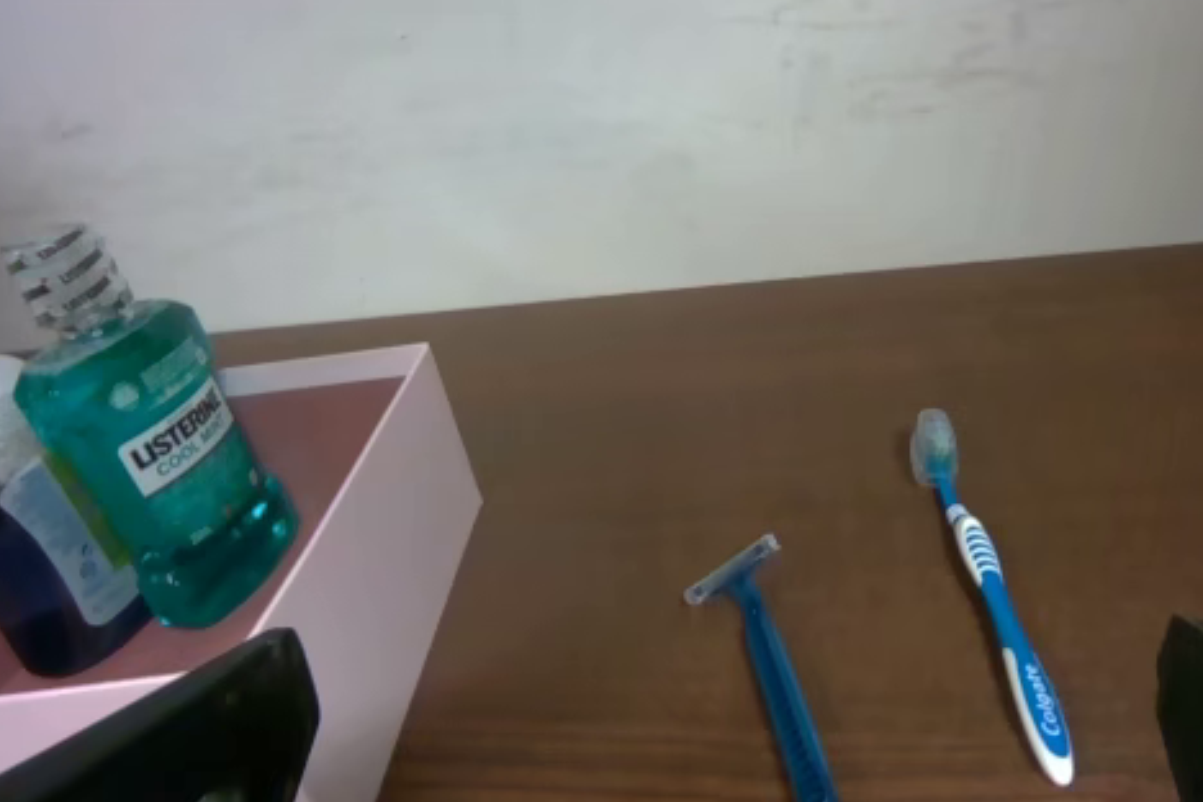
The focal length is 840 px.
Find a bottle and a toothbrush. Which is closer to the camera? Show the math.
Bottle: pixel (122, 404), depth ≈ 32.4 cm
Toothbrush: pixel (934, 451), depth ≈ 38.5 cm
Comparison: 32.4 < 38.5
Closer to the camera: bottle
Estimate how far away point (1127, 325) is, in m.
0.503
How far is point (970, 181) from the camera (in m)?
0.588
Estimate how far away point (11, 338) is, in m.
0.718
